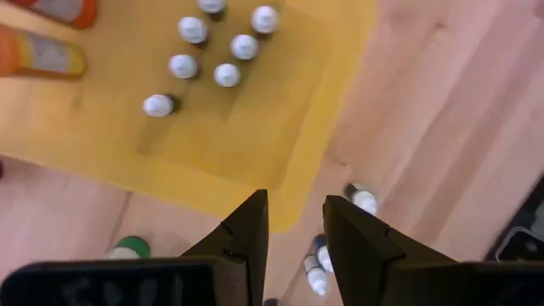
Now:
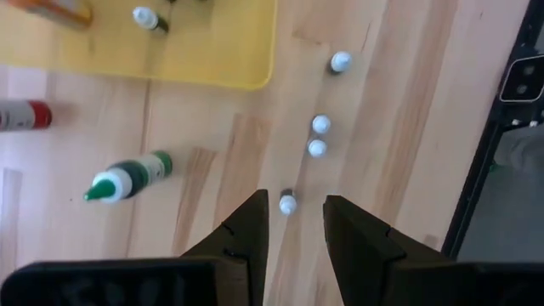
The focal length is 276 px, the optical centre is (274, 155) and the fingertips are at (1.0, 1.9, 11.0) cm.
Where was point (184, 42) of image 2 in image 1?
[196, 126]
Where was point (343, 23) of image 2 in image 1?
[373, 150]
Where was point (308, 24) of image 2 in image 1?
[338, 142]
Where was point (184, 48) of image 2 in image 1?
[193, 133]
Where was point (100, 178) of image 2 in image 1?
out of view
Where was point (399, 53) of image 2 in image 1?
[418, 191]
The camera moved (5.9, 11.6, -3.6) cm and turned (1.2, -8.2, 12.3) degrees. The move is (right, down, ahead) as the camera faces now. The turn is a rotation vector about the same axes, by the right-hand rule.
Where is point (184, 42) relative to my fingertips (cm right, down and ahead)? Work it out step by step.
In image 1: (196, 126)
Lens distortion: small
Without the rotation = (196, 126) rotated by (-1.2, 8.2, -12.3) degrees = (233, 145)
Disparity in y = 145 − 42 = 103 px
Pixels from centre = 145 − 155 = -10 px
Depth = (focal length × move down − pixels from centre × move ahead) / disparity = (276 × 11.6 − (-10) × (-3.6)) / 103 = (3201.6 − 36) / 103 = 3165.6 / 103 = 30.7 cm
Right of the camera ≈ -10.0 cm
Down from the camera ≈ -12.8 cm
From the fingertips = (right, down, depth) − fingertips = (-10.0, -12.8, 30.7) − (1.0, 1.9, 11.0) = (-11.0, -14.7, 19.7) cm
Between the fingers? no
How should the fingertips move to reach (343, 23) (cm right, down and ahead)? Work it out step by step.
In image 1: (373, 150)
Lens distortion: small
Without the rotation = (373, 150) rotated by (-1.2, 8.2, -12.3) degrees = (417, 129)
Disparity in y = 129 − 23 = 106 px
Pixels from centre = 129 − 155 = -26 px
Depth = (focal length × move down − pixels from centre × move ahead) / disparity = (276 × 11.6 − (-26) × (-3.6)) / 106 = (3201.6 − 93.6) / 106 = 3108 / 106 = 29.3 cm
Right of the camera ≈ 7.4 cm
Down from the camera ≈ -14.2 cm
From the fingertips = (right, down, depth) − fingertips = (7.4, -14.2, 29.3) − (1.0, 1.9, 11.0) = (6.4, -16.1, 18.3) cm
Between the fingers? no
